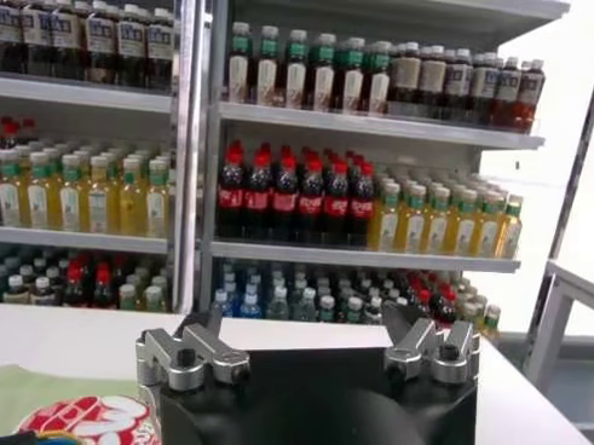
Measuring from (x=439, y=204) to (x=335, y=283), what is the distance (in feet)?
1.332

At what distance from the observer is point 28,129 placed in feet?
3.773

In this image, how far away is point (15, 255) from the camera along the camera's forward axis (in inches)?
47.51

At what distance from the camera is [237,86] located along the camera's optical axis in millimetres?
1005

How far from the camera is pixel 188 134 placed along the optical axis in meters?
0.879

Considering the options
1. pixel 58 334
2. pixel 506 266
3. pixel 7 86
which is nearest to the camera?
pixel 58 334

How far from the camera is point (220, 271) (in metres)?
1.258

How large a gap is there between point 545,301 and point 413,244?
379 mm

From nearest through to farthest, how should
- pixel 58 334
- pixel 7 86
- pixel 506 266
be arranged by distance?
pixel 58 334 → pixel 7 86 → pixel 506 266

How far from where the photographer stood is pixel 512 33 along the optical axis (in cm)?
120.8

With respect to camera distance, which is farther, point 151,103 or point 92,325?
point 151,103

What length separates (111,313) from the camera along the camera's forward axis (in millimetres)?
515

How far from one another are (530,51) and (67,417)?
5.752ft

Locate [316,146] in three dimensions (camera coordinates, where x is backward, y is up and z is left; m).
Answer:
(-1.355, 0.257, -0.065)

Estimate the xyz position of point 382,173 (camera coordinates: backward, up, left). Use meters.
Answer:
(-1.201, 0.148, -0.259)

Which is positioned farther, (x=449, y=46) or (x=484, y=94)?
(x=449, y=46)

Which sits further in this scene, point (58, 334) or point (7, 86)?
point (7, 86)

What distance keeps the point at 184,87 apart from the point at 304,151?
18.28 inches

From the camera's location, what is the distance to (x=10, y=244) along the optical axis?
1.253m

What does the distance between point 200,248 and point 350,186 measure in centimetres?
43.3

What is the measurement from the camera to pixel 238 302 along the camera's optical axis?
44.89 inches

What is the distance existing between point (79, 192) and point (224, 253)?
40.0 cm

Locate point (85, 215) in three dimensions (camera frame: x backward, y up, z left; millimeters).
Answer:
(-1025, 17, 553)
